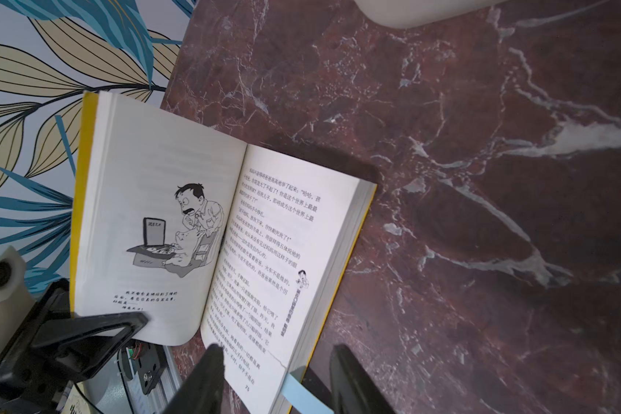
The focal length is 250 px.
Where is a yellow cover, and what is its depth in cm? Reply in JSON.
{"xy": [90, 99], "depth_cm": 15.6}
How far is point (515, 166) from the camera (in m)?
0.140
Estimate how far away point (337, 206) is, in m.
0.184
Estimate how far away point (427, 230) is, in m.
0.165
